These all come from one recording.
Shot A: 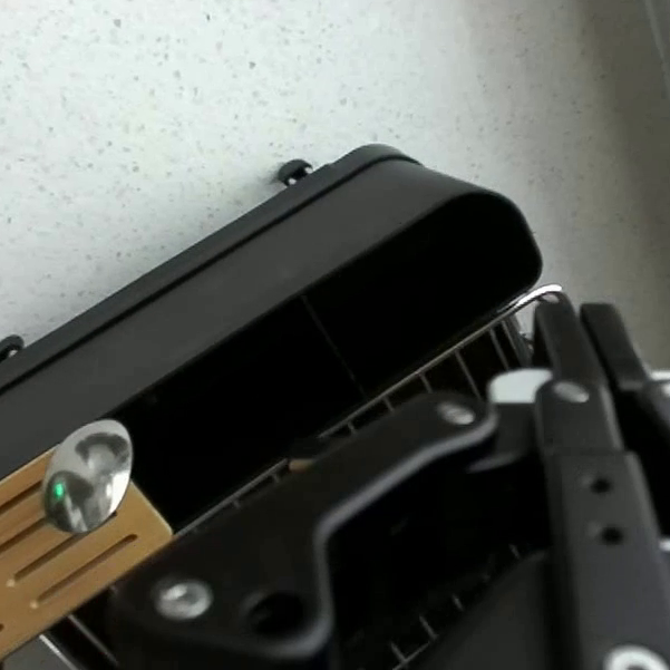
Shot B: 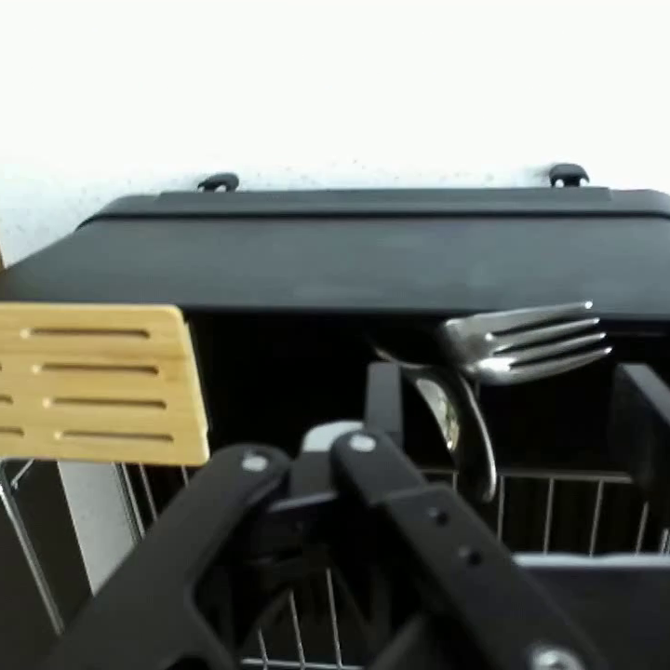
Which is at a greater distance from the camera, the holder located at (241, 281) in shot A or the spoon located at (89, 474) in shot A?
The holder.
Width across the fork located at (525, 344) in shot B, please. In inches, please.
About 0.9 inches.
